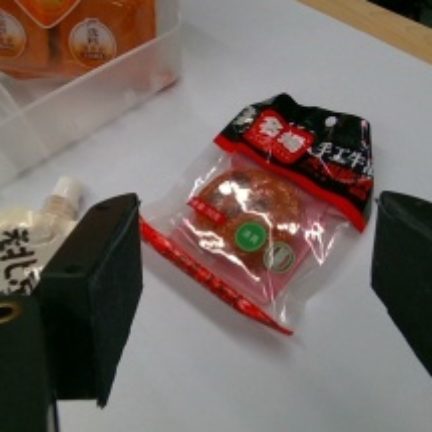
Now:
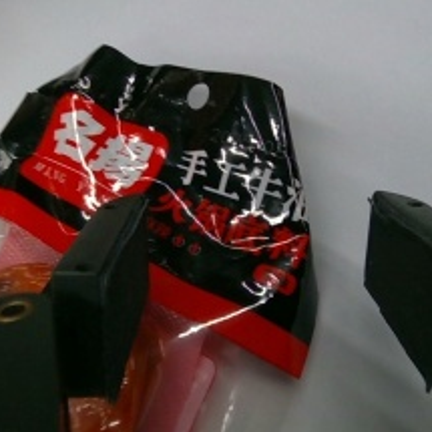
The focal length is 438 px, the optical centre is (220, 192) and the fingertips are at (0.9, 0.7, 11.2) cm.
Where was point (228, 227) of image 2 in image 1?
[338, 173]
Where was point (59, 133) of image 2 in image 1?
[262, 124]
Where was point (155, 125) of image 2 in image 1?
[308, 129]
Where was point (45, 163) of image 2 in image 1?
[255, 135]
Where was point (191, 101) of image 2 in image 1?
[327, 123]
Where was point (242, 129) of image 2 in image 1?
[349, 137]
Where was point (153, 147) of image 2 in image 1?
[306, 138]
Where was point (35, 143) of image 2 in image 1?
[250, 126]
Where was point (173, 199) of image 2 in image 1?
[314, 160]
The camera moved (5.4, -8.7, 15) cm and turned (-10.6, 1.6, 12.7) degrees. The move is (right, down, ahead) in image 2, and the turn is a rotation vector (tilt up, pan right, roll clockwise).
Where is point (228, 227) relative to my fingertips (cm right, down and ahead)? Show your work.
In image 1: (338, 173)
Lens distortion: small
Corrected for the turn = (338, 173) rotated by (10.6, -1.6, -12.7) degrees = (312, 66)
Parallax in y = 66 - 227 = -161 px
Pixels from centre = 66 - 192 = -126 px
Depth = (focal length × move down - pixels from centre × move ahead) / parallax = (438 × (-8.7) - (-126) × 15) / (-161) = (-3810.6 - (-1890)) / (-161) = -1920.6 / (-161) = 11.9 cm
Right of the camera = (x - centre x) × depth / focal length = (228 - 220) × 11.9 / 438 = 0.2 cm
Down from the camera = (y - centre y) × depth / focal length = (227 - 192) × 11.9 / 438 = 1.0 cm
From the fingertips = (right, down, depth) - fingertips = (0.2, 1.0, 11.9) - (0.9, 0.7, 11.2) = (-0.7, 0.3, 0.7) cm
Is that point where the fingertips would close? maybe
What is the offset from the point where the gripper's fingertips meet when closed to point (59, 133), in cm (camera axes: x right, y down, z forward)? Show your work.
In image 1: (262, 124)
Lens distortion: small
Corrected for the turn = (262, 124) rotated by (10.6, -1.6, -12.7) degrees = (226, 32)
Parallax in x = 226 - 59 = 167 px
Pixels from centre = 226 - 220 = 6 px
Depth = (focal length × move right - pixels from centre × move ahead) / parallax = (438 × 5.4 - 6 × 15) / 167 = (2365.2 - 90) / 167 = 2275.2 / 167 = 13.6 cm
Right of the camera = (x - centre x) × depth / focal length = (59 - 220) × 13.6 / 438 = -5.0 cm
Down from the camera = (y - centre y) × depth / focal length = (133 - 192) × 13.6 / 438 = -1.8 cm
From the fingertips = (right, down, depth) - fingertips = (-5.0, -1.8, 13.6) - (0.9, 0.7, 11.2) = (-5.9, -2.5, 2.4) cm
Is that point where the fingertips would close? no
